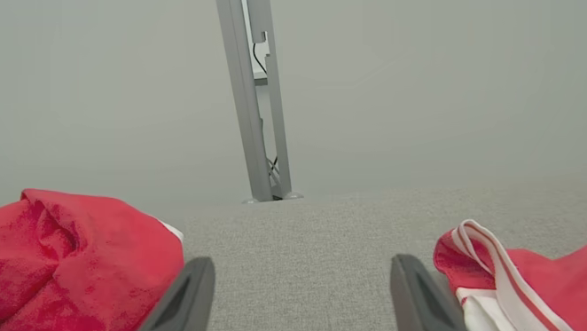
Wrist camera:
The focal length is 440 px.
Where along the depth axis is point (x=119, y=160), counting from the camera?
Around 28.7 inches
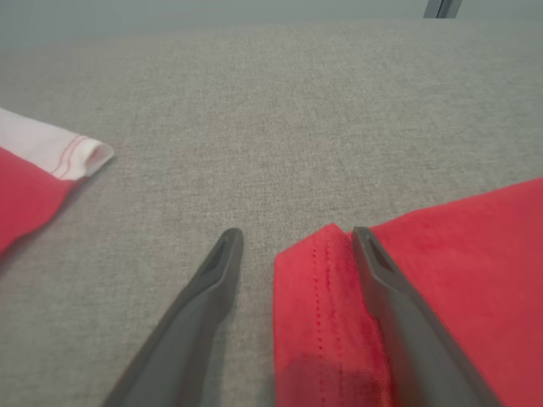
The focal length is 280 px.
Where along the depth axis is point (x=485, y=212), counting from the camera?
Around 3.8 inches
